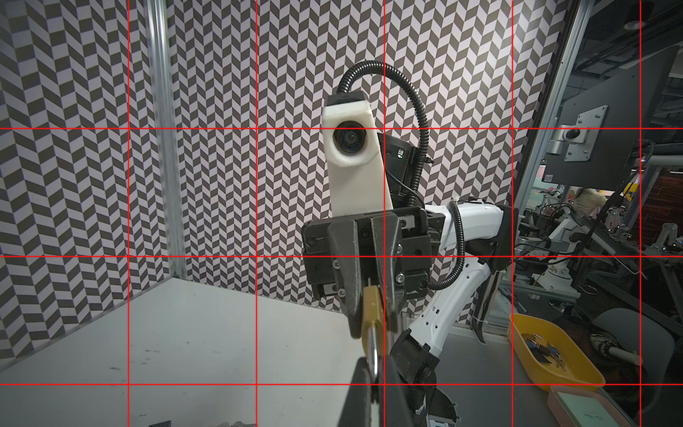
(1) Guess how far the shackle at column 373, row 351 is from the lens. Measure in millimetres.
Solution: about 90 millimetres
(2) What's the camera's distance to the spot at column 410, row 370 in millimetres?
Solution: about 446 millimetres
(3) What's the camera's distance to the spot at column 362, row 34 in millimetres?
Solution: about 599 millimetres
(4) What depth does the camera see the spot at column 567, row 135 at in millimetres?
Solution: about 592 millimetres
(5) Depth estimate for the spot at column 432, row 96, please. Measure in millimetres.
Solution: about 625 millimetres
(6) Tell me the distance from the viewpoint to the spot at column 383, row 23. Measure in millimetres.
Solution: about 589 millimetres
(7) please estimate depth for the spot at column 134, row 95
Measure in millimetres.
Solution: about 603 millimetres
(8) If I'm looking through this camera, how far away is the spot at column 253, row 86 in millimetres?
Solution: about 651 millimetres
